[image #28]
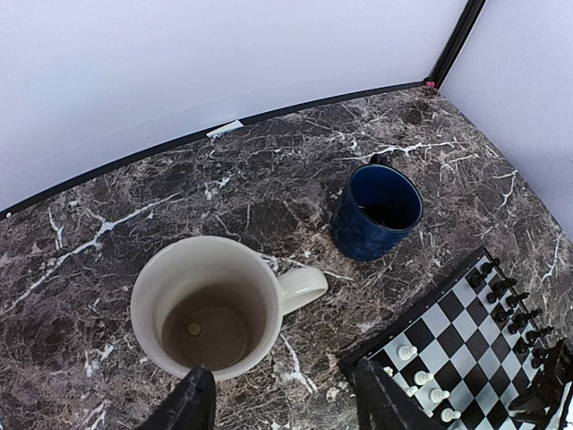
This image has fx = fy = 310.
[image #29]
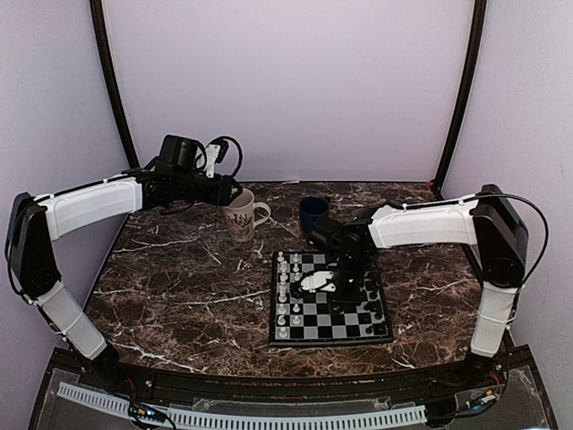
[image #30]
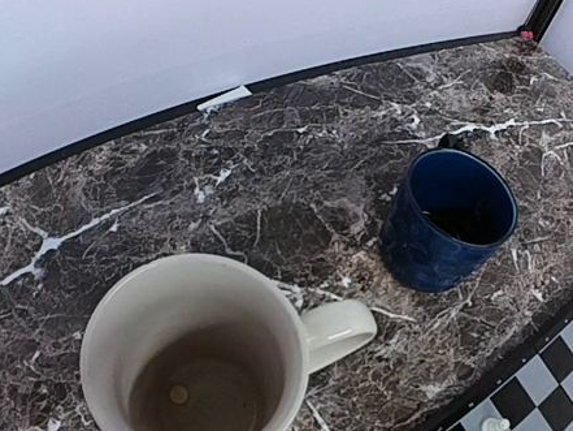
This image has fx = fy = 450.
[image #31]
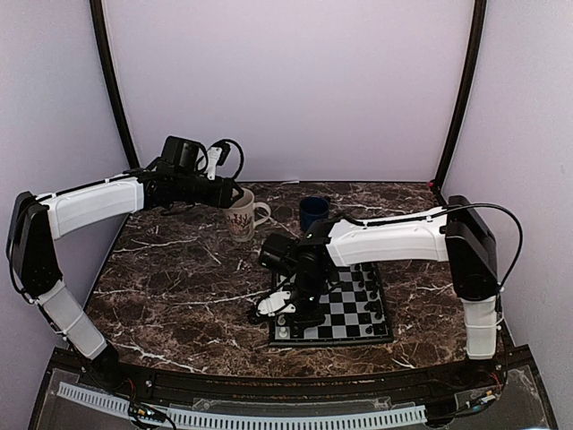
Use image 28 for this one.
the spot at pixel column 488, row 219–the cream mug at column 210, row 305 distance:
17.9 inches
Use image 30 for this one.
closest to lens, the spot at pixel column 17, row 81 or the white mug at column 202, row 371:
the white mug at column 202, row 371
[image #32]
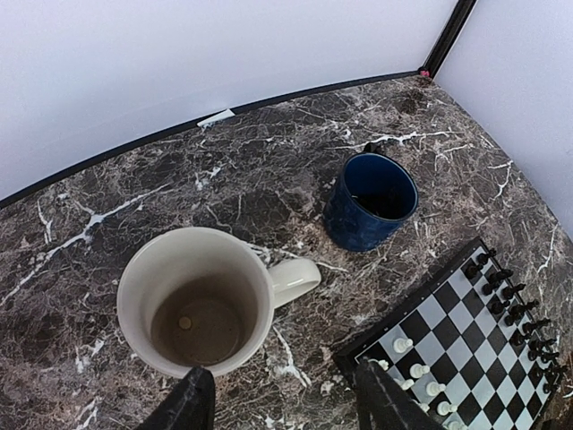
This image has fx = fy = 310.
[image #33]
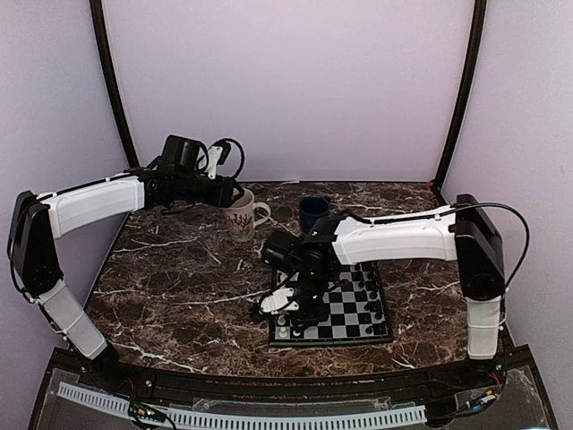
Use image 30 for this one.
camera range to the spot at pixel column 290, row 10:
17.1 inches
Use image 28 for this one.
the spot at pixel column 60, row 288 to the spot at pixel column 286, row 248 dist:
10.7 inches
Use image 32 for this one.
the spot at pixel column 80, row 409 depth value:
8.5 inches
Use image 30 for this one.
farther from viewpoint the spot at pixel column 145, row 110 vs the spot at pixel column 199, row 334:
the spot at pixel column 145, row 110
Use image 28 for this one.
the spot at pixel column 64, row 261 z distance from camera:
11.8 inches
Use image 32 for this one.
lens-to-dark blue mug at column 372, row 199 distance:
14.6 inches
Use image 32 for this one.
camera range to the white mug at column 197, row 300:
11.3 inches
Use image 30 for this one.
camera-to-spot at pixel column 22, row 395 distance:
10.5 inches
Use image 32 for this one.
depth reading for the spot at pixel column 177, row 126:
17.1 inches
